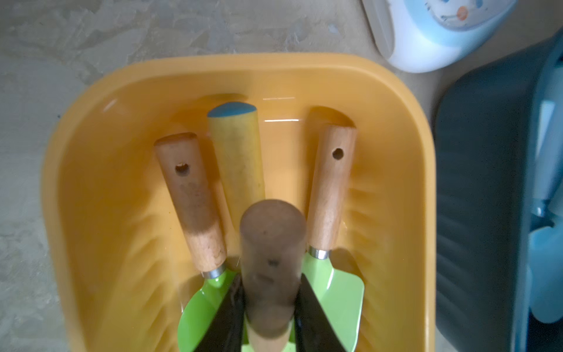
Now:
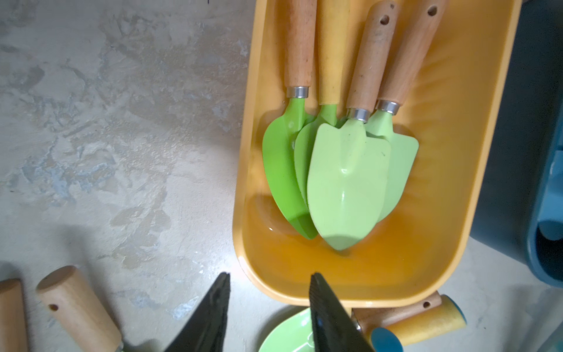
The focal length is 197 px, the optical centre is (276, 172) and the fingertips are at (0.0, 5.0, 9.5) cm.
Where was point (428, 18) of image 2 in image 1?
[335, 162]
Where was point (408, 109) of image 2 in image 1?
[349, 233]
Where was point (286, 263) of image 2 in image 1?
out of view
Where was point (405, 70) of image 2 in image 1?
[325, 218]
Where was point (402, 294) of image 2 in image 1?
out of view
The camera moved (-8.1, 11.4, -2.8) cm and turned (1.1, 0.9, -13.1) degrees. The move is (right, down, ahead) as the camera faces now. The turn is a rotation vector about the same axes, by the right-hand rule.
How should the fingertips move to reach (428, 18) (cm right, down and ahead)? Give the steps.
Same point in image 1: (335, 162)
Lens distortion: small
Without the rotation = (335, 162) rotated by (-1.1, -0.9, 13.1) degrees = (332, 179)
Shift in y = 179 - 18 = 161 px
Pixels from centre = 179 - 172 = 7 px
Depth = (focal length * move down - pixels from centre * move ahead) / shift = (197 * 11.4 - 7 * (-2.8)) / 161 = (2245.8 - (-19.6)) / 161 = 2265.4 / 161 = 14.1 cm
Right of the camera: about 11.0 cm
Down from the camera: about -10.4 cm
From the fingertips = (right, down, depth) - fingertips = (11.0, -10.4, 14.1) - (0.0, 5.0, 9.5) = (11.0, -15.4, 4.6) cm
Would the fingertips close on that exact spot? no
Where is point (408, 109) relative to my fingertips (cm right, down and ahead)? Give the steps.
Same point in image 1: (349, 233)
Lens distortion: small
Without the rotation = (349, 233) rotated by (-1.1, -0.9, 13.1) degrees = (330, 251)
Shift in y = 251 - 109 = 142 px
Pixels from centre = 251 - 172 = 79 px
Depth = (focal length * move down - pixels from centre * move ahead) / shift = (197 * 11.4 - 79 * (-2.8)) / 142 = (2245.8 - (-221.2)) / 142 = 2467 / 142 = 17.4 cm
Right of the camera: about 11.7 cm
Down from the camera: about -5.2 cm
From the fingertips = (right, down, depth) - fingertips = (11.7, -5.2, 17.4) - (0.0, 5.0, 9.5) = (11.7, -10.2, 7.9) cm
Would the fingertips close on that exact spot? no
